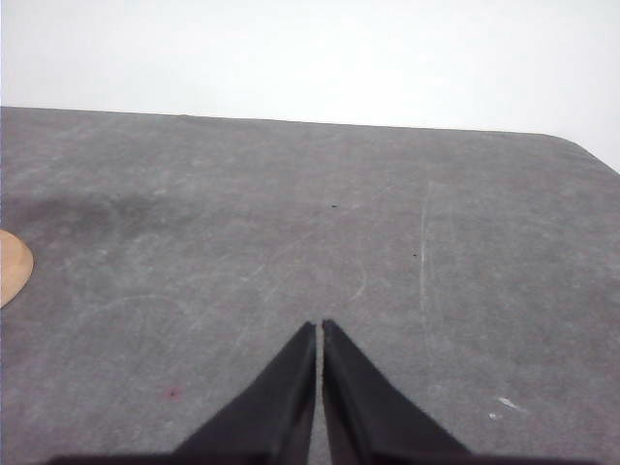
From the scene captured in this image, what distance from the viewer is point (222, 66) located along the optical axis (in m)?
0.669

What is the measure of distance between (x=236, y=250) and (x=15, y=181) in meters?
0.282

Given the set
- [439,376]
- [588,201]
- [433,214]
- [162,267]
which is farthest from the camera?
[588,201]

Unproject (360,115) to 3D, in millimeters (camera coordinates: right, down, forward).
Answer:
(68, -185, 702)

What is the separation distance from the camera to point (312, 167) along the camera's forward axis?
549 mm

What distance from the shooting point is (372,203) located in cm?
47.0

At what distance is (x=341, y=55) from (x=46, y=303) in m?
0.518

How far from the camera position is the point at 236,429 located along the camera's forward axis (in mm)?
73

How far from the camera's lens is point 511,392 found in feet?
0.864

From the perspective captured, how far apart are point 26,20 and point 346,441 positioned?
0.792 metres

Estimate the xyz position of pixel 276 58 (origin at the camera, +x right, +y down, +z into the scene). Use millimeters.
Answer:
(-63, -260, 661)

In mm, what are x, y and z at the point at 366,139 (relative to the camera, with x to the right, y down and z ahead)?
(71, -135, 647)

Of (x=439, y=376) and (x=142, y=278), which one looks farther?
(x=142, y=278)

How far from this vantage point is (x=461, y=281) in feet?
1.170

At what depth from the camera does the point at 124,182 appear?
1.591 ft

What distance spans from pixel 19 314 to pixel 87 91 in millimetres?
509

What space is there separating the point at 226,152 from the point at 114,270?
0.270m

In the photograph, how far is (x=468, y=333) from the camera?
30.5 centimetres

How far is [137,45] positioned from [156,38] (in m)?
0.032

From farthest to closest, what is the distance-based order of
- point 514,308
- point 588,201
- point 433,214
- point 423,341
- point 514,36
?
point 514,36 > point 588,201 > point 433,214 > point 514,308 > point 423,341

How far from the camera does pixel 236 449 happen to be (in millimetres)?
68
